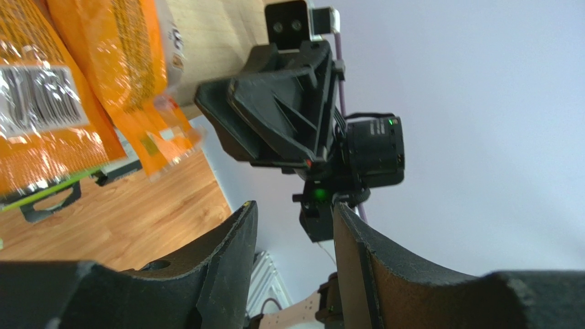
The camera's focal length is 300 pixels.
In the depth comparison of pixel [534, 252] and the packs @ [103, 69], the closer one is the packs @ [103, 69].
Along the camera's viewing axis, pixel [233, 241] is 9 cm out.
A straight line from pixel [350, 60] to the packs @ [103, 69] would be 66 cm long.
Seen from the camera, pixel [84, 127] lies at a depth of 10 cm.
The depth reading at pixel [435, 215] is 77 cm.
